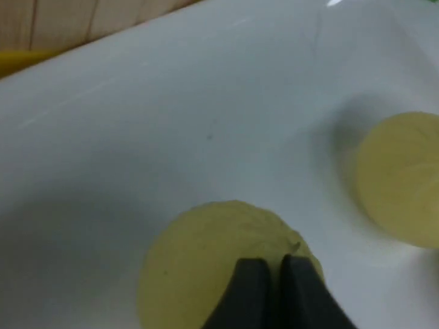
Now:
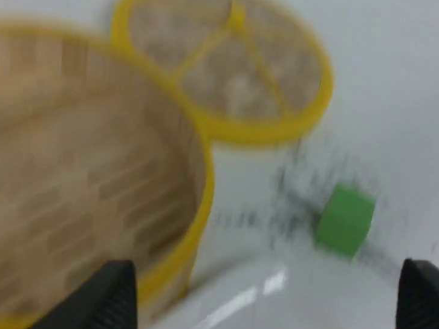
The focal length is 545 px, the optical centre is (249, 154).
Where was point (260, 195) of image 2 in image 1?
out of view
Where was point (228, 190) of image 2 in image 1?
out of view
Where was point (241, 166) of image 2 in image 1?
out of view
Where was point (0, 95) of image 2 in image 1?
out of view
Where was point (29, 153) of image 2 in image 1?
out of view
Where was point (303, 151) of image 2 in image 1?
out of view
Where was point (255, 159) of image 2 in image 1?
out of view
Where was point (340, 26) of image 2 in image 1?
out of view
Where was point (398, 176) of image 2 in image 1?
out of view
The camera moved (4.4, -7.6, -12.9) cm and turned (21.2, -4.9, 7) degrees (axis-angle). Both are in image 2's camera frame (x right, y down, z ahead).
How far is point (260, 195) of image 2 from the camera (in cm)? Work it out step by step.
In image 1: out of view, so can't triangulate
Depth by eye: about 44.1 cm
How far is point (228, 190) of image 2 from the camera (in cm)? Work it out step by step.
In image 1: out of view, so can't triangulate
Depth by eye: about 43.5 cm
